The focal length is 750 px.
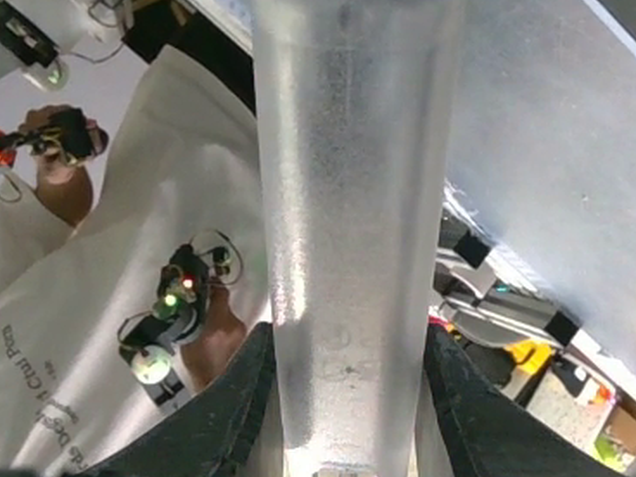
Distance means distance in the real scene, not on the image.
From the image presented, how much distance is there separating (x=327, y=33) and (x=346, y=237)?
2.9cm

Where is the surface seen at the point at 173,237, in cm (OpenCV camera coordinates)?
(-18.4, -0.1, 97.0)

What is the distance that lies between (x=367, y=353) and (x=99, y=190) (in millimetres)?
980

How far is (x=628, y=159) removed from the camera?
1.145 feet

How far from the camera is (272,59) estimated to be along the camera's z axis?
8.4cm

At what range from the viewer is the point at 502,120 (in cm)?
41.2

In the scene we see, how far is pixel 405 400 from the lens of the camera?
4.78 inches

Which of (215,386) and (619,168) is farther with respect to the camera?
(619,168)

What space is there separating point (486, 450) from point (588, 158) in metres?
0.325

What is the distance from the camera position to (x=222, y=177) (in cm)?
97.0

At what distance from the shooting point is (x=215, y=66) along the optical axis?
976 millimetres

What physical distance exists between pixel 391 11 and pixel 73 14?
86.4 centimetres

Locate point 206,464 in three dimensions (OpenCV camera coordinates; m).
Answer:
(-0.012, 0.024, 0.081)

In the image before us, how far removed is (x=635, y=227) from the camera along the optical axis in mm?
408

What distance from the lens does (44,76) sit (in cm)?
90.8

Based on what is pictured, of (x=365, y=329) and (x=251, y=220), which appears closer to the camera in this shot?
(x=365, y=329)

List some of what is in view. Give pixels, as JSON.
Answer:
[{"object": "clear plastic scoop", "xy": [353, 168]}]

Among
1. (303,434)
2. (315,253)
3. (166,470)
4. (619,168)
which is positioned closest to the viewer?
(166,470)
